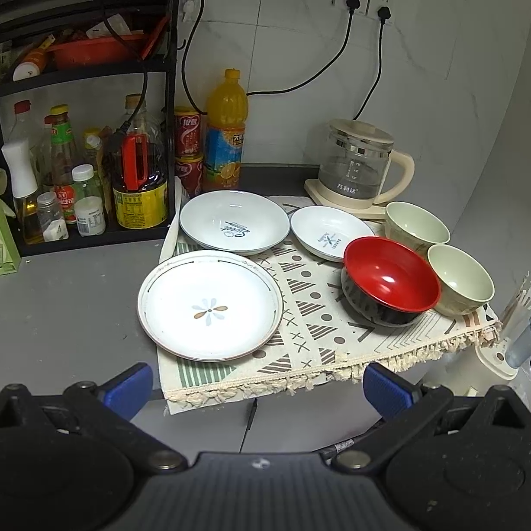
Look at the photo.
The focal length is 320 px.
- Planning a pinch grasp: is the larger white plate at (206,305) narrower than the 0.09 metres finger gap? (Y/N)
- N.
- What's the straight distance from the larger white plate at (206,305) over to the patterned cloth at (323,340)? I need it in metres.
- About 0.176 metres.
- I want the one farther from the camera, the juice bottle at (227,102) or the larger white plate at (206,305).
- The juice bottle.
